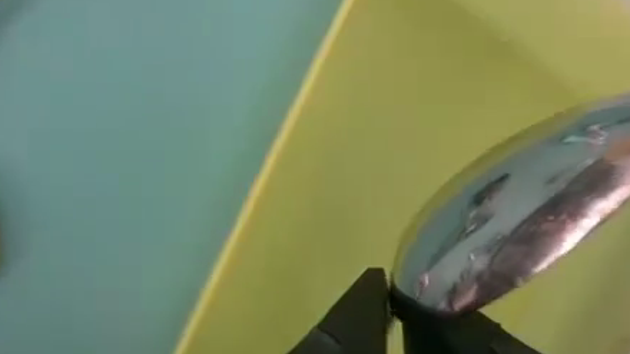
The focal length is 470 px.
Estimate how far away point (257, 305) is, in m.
0.222
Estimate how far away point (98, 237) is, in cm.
20.2
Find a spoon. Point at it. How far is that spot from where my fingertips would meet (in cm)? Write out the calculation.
Where the fingertips would meet: at (394, 287), depth: about 11.0 cm
Spoon: at (541, 202), depth: about 7.3 cm
Forward = object depth - fingertip depth = 7.3 - 11.0 = -3.7 cm
Right of the fingertips: about 2.0 cm
Down from the fingertips: about -2.0 cm
Straight-line distance = sqrt(forward^2 + right^2 + down^2) = sqrt((-3.7)^2 + 2.0^2 + (-2.0)^2) = 4.7 cm
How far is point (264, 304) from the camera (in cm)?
22.3
